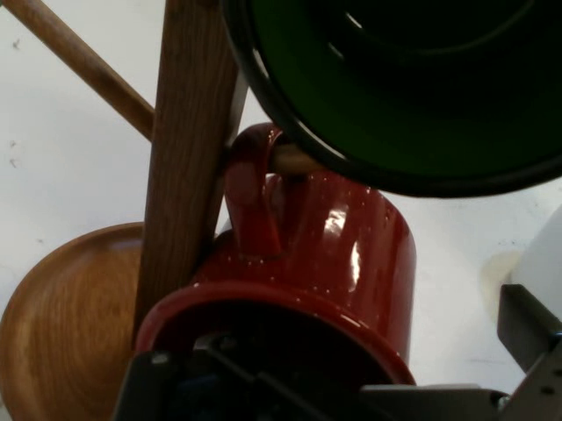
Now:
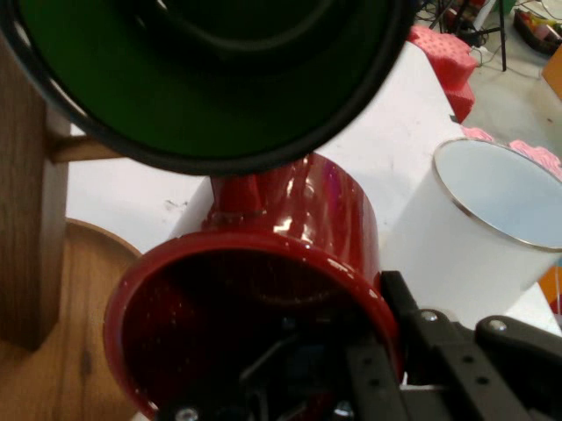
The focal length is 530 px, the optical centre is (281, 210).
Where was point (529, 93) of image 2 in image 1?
out of view
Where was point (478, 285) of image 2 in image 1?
out of view
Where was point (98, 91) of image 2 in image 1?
[313, 102]
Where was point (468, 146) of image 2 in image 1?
out of view
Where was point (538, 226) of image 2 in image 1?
out of view
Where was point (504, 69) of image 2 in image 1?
out of view
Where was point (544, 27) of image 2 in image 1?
out of view
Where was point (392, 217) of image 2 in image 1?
[520, 235]
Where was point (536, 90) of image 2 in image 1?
out of view
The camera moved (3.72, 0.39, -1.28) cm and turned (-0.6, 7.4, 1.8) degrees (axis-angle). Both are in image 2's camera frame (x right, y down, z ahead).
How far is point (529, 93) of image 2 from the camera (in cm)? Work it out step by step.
In image 1: out of view, so can't triangulate
Depth by eye ≈ 238.0 cm
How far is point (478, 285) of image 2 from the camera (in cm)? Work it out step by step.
In image 1: out of view, so can't triangulate
Depth by eye ≈ 34.4 cm
